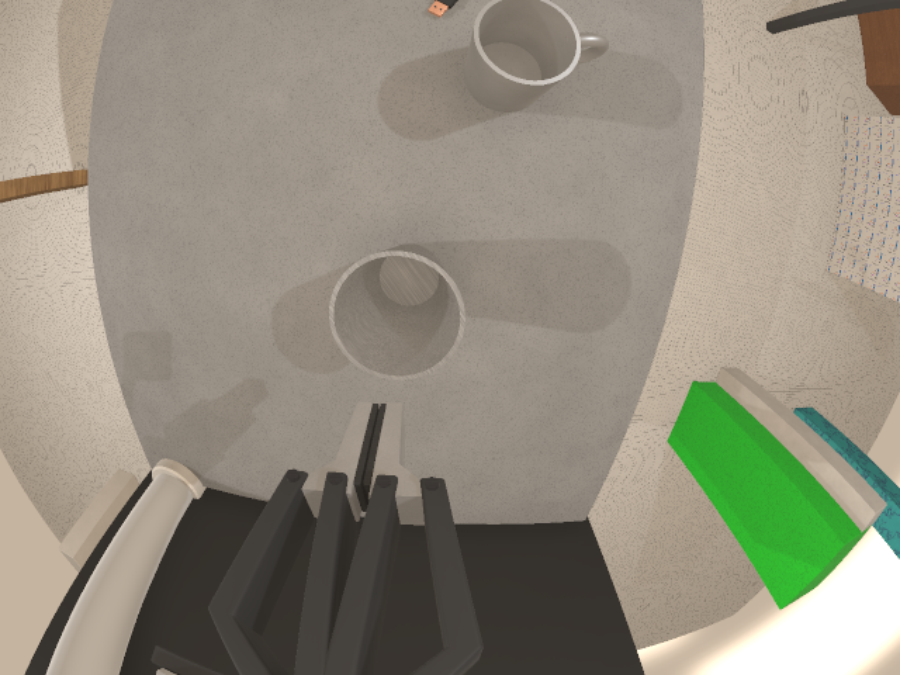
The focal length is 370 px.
Which side of the fingers is the mug seen at (x=523, y=52) on, and how far over? Right: 3.5 inches.
Is 3 inches more than the distance from the fingertips to the cup seen at (x=397, y=314)? Write 1 for yes and 0 for no. 0
What horizontal-and-vertical displacement aligns the gripper with pixel (x=148, y=218)? Left: 10.9 inches / up: 3.0 inches.
